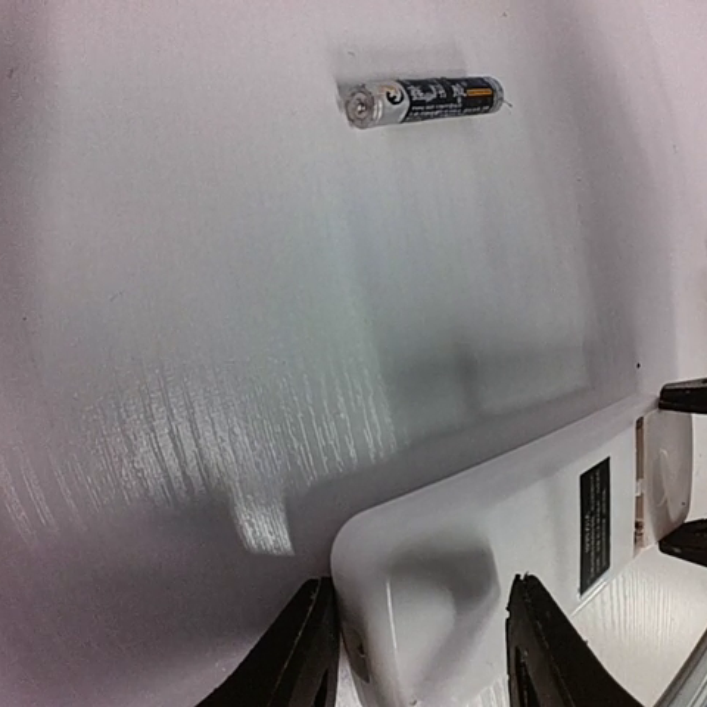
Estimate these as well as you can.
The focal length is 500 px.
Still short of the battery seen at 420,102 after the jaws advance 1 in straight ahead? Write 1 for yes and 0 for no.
1
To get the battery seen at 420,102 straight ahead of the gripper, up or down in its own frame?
up
